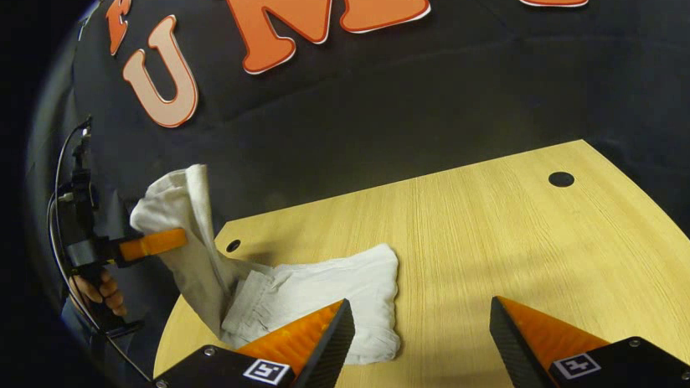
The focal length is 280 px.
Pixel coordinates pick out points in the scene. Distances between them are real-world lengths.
* **distance between the point at x=384, y=373 and the point at x=554, y=192:** 44 centimeters
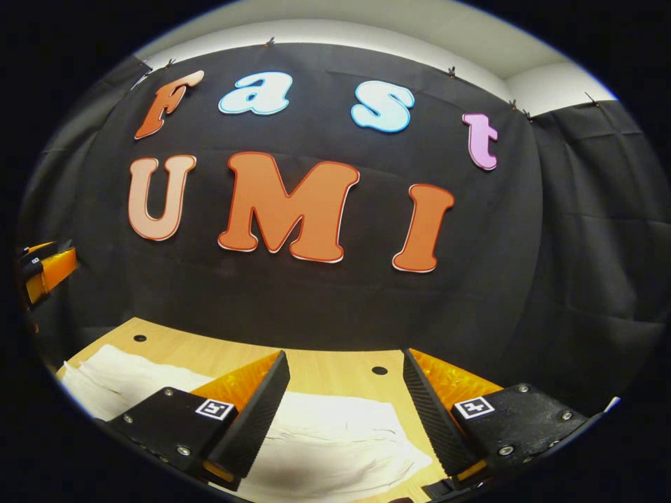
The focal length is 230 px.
* **distance between the point at x=302, y=93 and the point at x=503, y=309:** 125 centimeters
